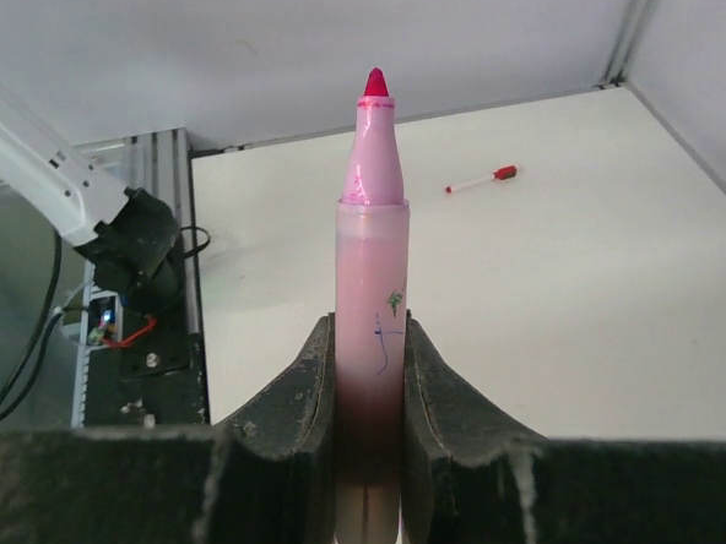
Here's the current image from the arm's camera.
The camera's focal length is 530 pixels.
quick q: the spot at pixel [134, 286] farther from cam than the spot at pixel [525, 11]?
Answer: No.
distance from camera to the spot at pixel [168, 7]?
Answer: From the viewpoint of this photo, the spot at pixel [168, 7] is 66.7 centimeters away.
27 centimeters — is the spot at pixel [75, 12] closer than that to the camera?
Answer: No.
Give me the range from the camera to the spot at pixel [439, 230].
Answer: The spot at pixel [439, 230] appears at a camera distance of 67.6 centimeters.
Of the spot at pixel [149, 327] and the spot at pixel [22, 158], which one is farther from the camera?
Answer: For the spot at pixel [22, 158] versus the spot at pixel [149, 327], the deeper object is the spot at pixel [149, 327].
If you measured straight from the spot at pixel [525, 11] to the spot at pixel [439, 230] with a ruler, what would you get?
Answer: The estimated distance from the spot at pixel [439, 230] to the spot at pixel [525, 11] is 38.2 centimeters.
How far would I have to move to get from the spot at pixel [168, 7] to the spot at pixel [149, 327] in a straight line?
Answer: From the spot at pixel [168, 7] to the spot at pixel [149, 327] it is 40.4 centimeters.
